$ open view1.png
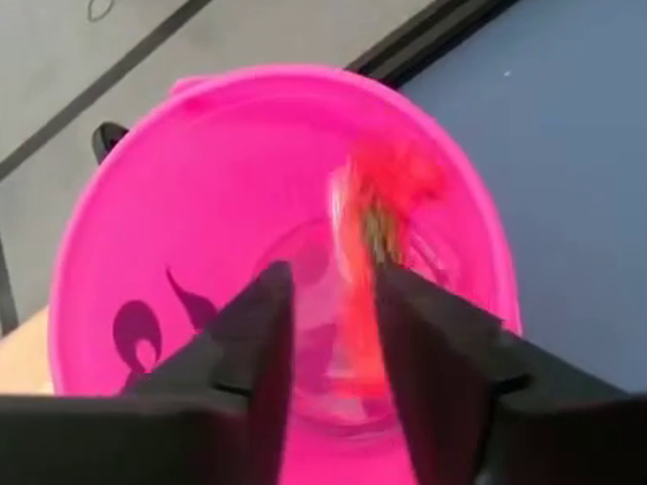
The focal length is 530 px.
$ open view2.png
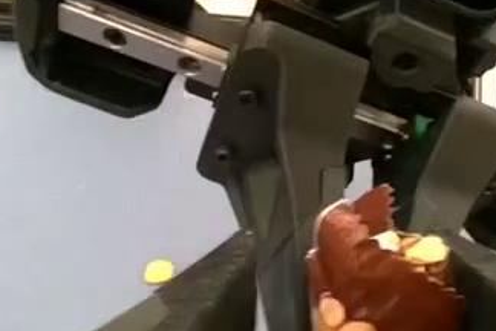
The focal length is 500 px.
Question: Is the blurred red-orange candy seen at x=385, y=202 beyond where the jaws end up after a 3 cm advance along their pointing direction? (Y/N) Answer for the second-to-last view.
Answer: Y.

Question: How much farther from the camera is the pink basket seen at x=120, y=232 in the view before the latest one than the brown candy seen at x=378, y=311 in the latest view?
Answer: 11.4 cm.

